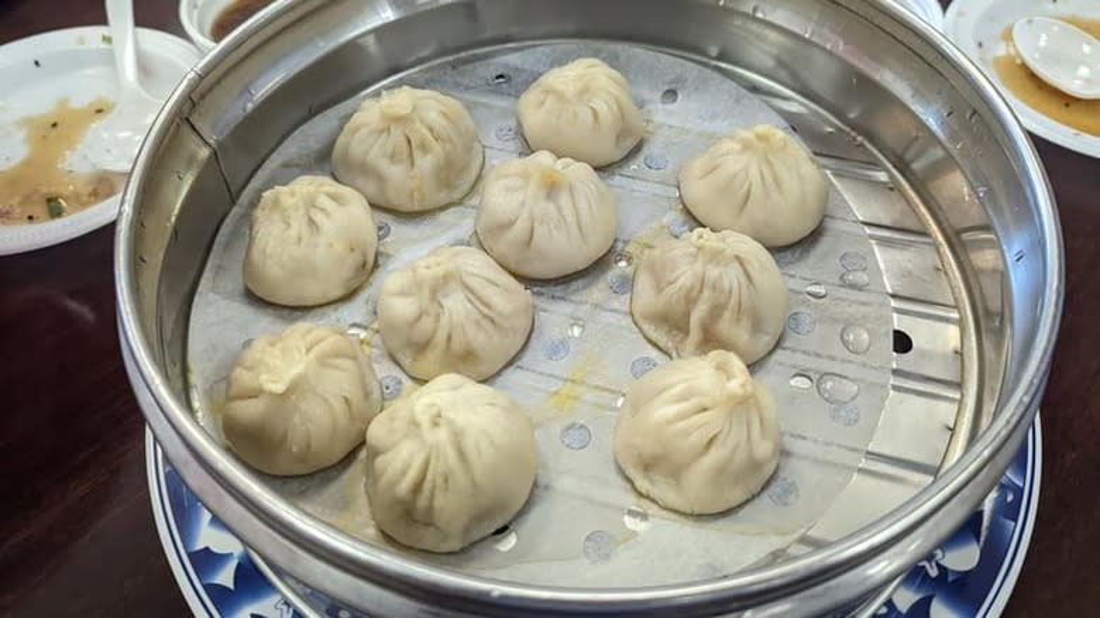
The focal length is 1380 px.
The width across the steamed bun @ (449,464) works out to 2in.
